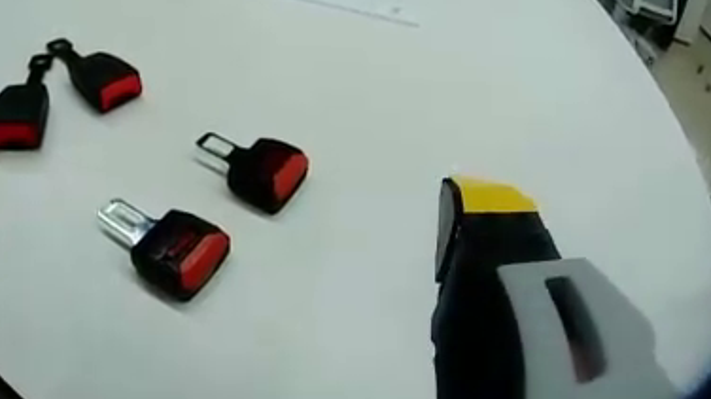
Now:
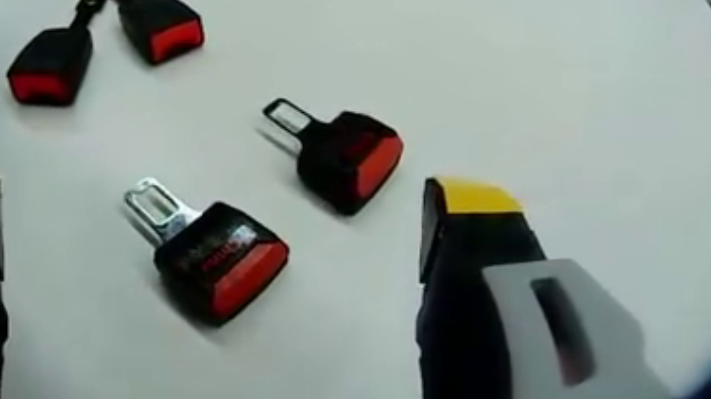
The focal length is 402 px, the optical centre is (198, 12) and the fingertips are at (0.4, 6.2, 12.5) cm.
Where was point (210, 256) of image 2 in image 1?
[173, 246]
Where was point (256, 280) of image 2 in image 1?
[210, 262]
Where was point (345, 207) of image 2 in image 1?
[268, 208]
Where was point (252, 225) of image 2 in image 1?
[201, 223]
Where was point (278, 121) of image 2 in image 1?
[209, 150]
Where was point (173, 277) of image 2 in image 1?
[145, 266]
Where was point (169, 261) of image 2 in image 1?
[141, 255]
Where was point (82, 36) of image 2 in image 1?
[40, 91]
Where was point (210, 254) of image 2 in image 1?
[173, 244]
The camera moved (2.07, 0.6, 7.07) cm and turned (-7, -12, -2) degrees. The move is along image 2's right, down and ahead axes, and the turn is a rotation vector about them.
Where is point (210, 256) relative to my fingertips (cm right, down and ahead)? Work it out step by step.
In image 1: (173, 246)
Lens distortion: large, but it has little effect on this depth
Without the rotation = (173, 246) rotated by (7, 12, 2) degrees = (250, 186)
Shift in y = 186 - 256 = -70 px
Pixels from centre = 186 - 12 = 174 px
Depth = (focal length · move down - pixels from centre · move ahead) / shift = (402 · 0.6 - 174 · 7.07) / (-70) = (241.2 - 1230.18) / (-70) = -988.98 / (-70) = 14.1 cm
Right of the camera ≈ 0.5 cm
Down from the camera ≈ 9.9 cm
Offset = (right, down, depth) - fingertips = (0.5, 9.9, 14.1) - (0.4, 6.2, 12.5) = (0.1, 3.7, 1.6) cm
Between the fingers? no
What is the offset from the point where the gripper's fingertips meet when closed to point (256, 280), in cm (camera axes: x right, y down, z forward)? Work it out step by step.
In image 1: (210, 262)
Lens distortion: large, but it has little effect on this depth
Without the rotation = (210, 262) rotated by (7, 12, 2) degrees = (285, 205)
Shift in y = 205 - 280 = -75 px
Pixels from centre = 205 - 12 = 193 px
Depth = (focal length · move down - pixels from centre · move ahead) / shift = (402 · 0.6 - 193 · 7.07) / (-75) = (241.2 - 1364.51) / (-75) = -1123.31 / (-75) = 15.0 cm
Right of the camera ≈ 2.6 cm
Down from the camera ≈ 12.1 cm
Offset = (right, down, depth) - fingertips = (2.6, 12.1, 15.0) - (0.4, 6.2, 12.5) = (2.2, 5.9, 2.5) cm
Between the fingers? no
